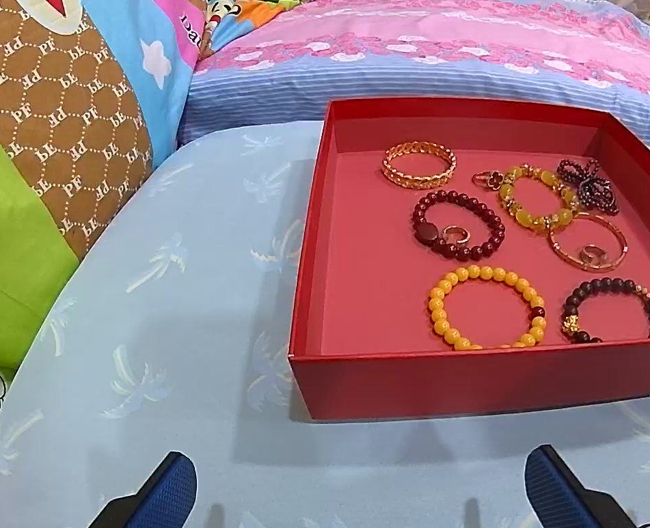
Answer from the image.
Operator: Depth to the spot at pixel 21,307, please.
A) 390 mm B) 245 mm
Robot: B) 245 mm
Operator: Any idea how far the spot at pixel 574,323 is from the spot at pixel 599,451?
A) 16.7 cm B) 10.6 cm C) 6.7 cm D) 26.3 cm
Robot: C) 6.7 cm
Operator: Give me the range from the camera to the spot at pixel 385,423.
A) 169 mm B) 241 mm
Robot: A) 169 mm
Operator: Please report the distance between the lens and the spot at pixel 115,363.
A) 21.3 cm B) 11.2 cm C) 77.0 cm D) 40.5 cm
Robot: A) 21.3 cm
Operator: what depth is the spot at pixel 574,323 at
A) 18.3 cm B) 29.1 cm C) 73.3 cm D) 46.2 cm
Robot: A) 18.3 cm
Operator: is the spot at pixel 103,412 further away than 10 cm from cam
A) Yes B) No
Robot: A) Yes
